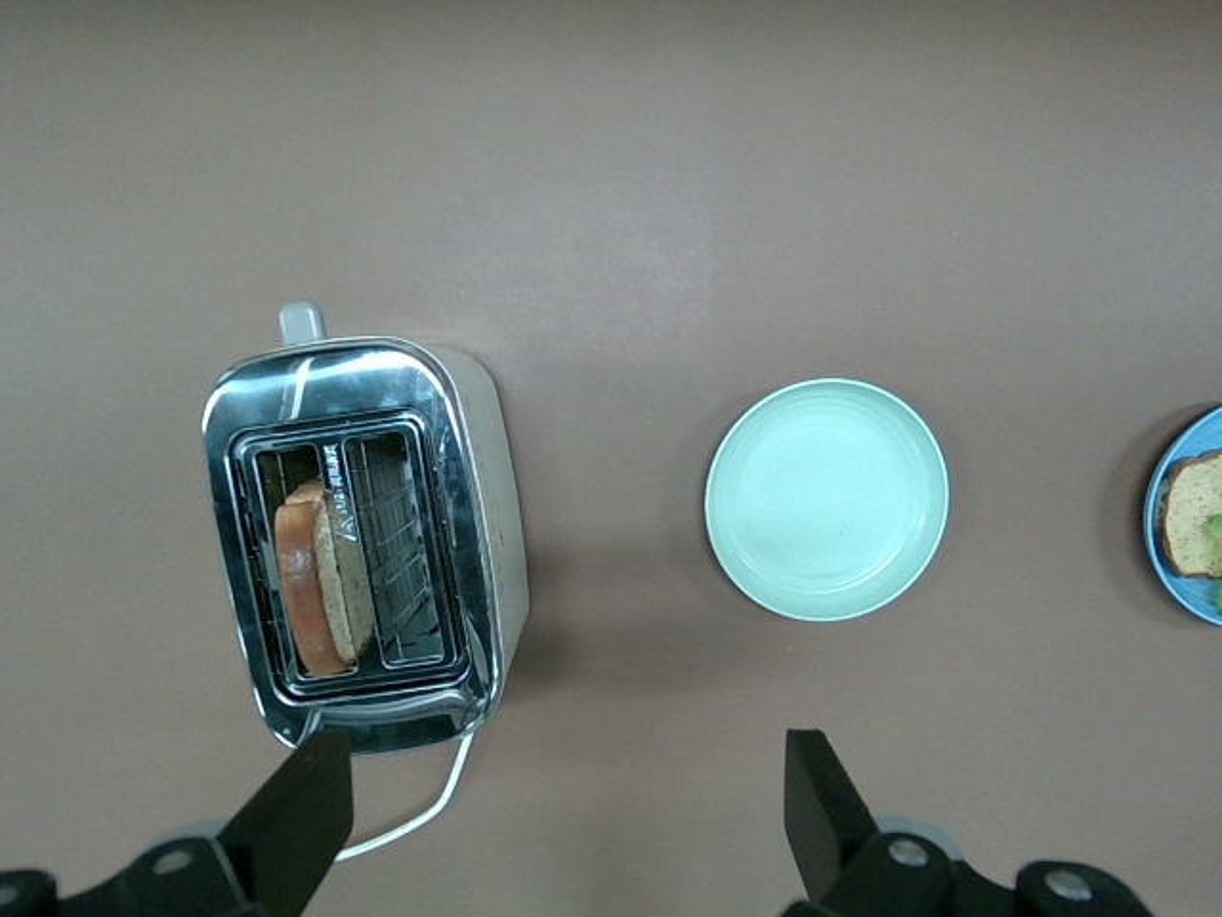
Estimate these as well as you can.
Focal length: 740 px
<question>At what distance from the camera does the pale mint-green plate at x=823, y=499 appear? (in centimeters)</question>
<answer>61.0 centimeters.</answer>
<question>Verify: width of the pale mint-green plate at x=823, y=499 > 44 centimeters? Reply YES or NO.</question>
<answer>NO.</answer>
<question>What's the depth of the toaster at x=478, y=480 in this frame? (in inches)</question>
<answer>17.2 inches.</answer>
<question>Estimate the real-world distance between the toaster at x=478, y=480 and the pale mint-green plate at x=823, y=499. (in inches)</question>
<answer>12.1 inches.</answer>
